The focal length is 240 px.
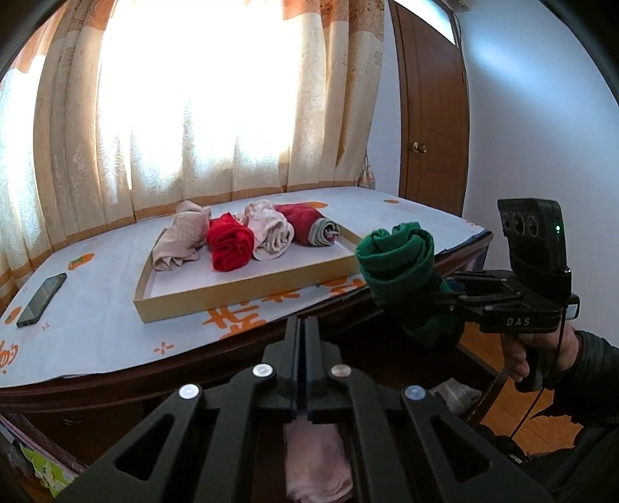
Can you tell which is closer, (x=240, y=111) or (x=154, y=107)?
(x=154, y=107)

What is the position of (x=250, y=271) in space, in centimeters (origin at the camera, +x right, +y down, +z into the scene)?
(-6.7, 1.1, 30.5)

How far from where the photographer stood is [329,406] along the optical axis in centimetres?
6.5

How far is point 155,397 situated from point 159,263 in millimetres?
197

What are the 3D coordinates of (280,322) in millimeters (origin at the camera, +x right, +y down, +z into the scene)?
(-21, 57, 221)

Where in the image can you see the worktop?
(97, 308)

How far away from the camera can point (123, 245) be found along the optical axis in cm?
41.5

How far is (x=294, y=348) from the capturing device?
93 millimetres

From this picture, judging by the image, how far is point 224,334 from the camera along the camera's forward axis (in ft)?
0.658

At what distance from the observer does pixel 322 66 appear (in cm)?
57.0

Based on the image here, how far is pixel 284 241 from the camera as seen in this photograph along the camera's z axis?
13.21 inches

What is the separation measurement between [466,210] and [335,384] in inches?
75.18

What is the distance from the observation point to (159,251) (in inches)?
11.72

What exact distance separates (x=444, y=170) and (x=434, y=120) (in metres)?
0.325

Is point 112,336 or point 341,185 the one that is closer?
point 112,336

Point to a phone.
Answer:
(40, 294)

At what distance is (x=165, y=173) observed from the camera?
1.802 feet

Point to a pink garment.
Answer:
(317, 461)

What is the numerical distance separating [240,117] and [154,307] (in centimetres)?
59.4

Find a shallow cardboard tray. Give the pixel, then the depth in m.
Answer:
(248, 290), 0.245 m

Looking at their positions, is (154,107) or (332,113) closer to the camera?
(154,107)
